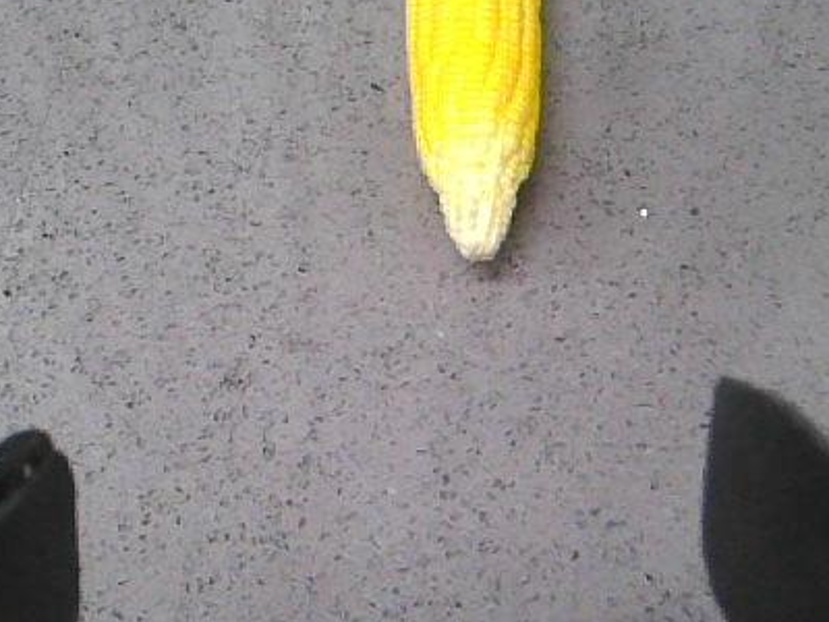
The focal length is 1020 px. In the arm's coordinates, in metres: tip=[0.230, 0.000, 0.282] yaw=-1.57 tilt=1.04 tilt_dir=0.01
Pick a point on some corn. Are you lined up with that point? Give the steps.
Corn: pixel (475, 34)
Where the gripper would land if lowered straight down: below the picture
Gap right in the picture: about 0.028 m
Gap up in the picture: about 0.216 m
Picture right, in the arm's axes = (cos(yaw), sin(yaw)) = (cos(-1.57), sin(-1.57)) = (0.001, -1.000)
Picture up, in the arm's axes = (-sin(yaw), cos(yaw)) = (1.000, 0.001)
Move = gap right * picture right + gap up * picture up = 0.028 * (0.001, -1.000) + 0.216 * (1.000, 0.001) = (0.216, -0.028) m
Goal = tip + move = (0.230, 0.000) + (0.216, -0.028) = (0.446, -0.028) m
Length of the move = sqrt(0.216^2 + (-0.028)^2) = 0.218 m
Lined up (within 0.02 m)? 0.218 >= 0.02, so no
